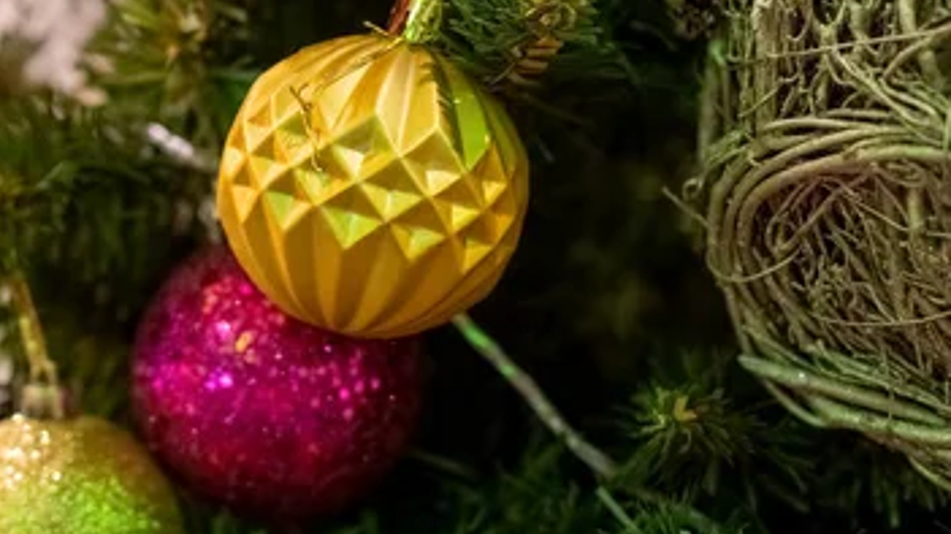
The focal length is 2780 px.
**Question:** how big is the pink glitter ball at (266,397) lengthwise
A) 33 millimeters B) 8 millimeters C) 69 millimeters D) 16 millimeters
**Answer:** C

**Question:** teleop here, will the yellow faceted ball at (372,188) fit between the pads at 200 millimeters open?
A) Yes B) No
**Answer:** A

**Question:** Please tell me the depth of the pink glitter ball at (266,397) as seen from the camera.
A) 1285 millimeters B) 917 millimeters C) 467 millimeters D) 655 millimeters
**Answer:** D

